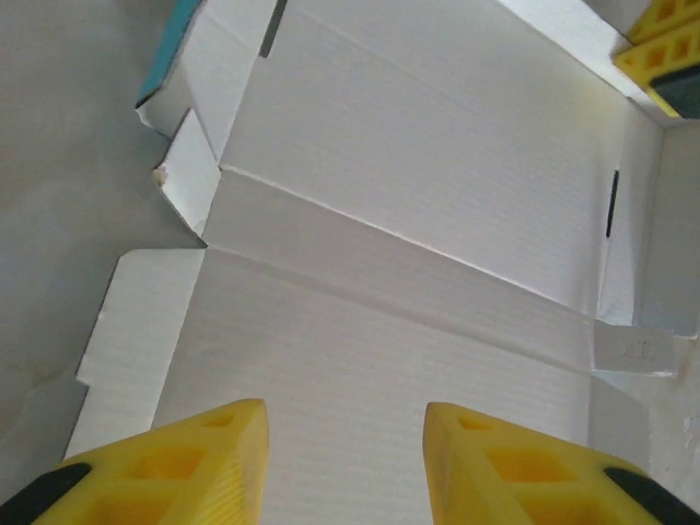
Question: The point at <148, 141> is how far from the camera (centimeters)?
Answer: 13.7 cm

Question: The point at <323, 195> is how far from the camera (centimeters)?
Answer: 16.1 cm

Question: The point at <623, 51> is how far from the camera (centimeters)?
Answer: 21.4 cm

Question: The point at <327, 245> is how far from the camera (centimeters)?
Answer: 15.9 cm

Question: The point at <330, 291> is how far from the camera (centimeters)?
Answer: 15.7 cm

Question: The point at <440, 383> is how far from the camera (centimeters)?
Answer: 17.2 cm

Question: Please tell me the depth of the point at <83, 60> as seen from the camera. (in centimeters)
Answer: 13.1 cm

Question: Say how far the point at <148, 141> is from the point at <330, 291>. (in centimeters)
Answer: 7.9 cm

